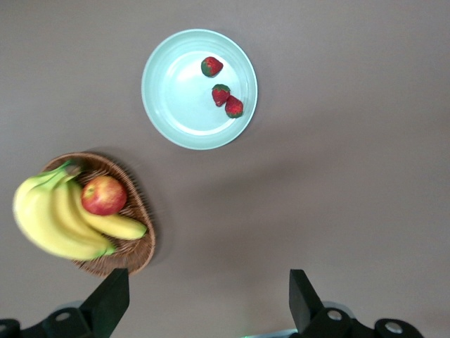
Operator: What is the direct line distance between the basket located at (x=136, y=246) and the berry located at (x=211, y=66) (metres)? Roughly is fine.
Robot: roughly 0.39 metres
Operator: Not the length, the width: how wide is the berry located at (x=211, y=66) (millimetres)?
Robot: roughly 32 millimetres
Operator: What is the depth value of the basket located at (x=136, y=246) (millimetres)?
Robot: roughly 571 millimetres
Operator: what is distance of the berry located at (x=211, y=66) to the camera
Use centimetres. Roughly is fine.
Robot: roughly 45 centimetres
